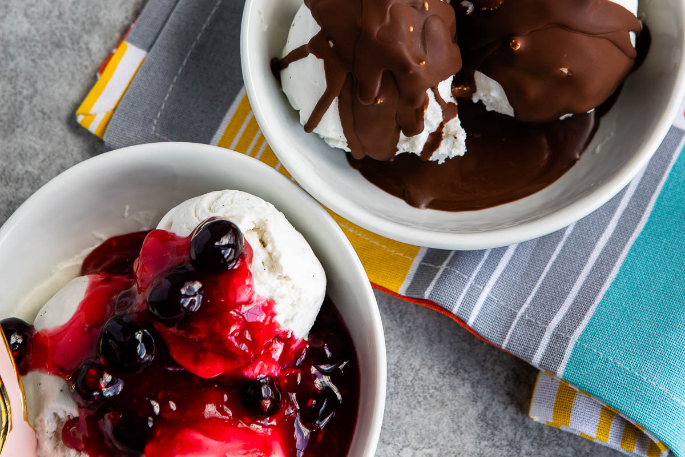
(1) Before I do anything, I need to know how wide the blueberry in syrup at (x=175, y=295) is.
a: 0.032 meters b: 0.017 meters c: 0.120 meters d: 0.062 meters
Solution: b
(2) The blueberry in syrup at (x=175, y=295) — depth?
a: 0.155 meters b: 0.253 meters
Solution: b
